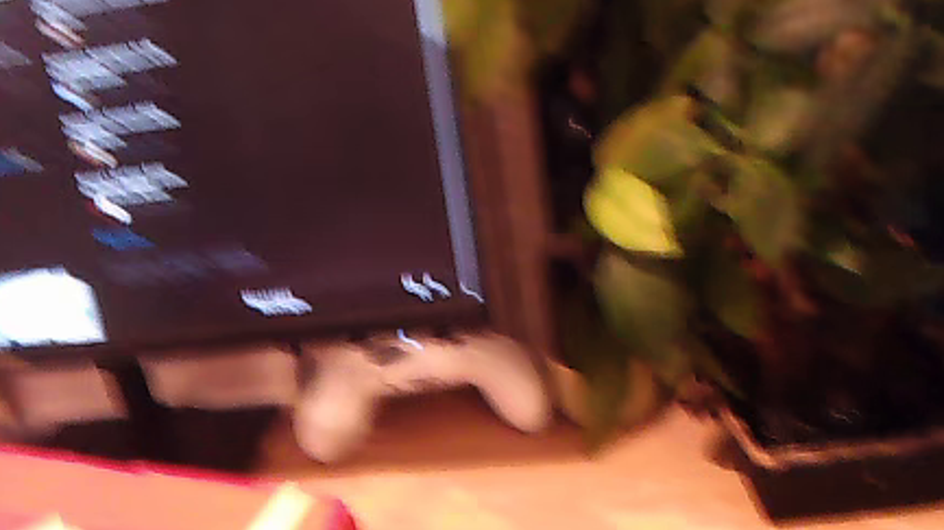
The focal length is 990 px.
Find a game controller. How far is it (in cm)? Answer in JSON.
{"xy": [415, 384], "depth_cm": 64.0}
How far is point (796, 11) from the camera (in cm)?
40.5
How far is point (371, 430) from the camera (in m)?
0.656
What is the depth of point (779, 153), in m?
0.416
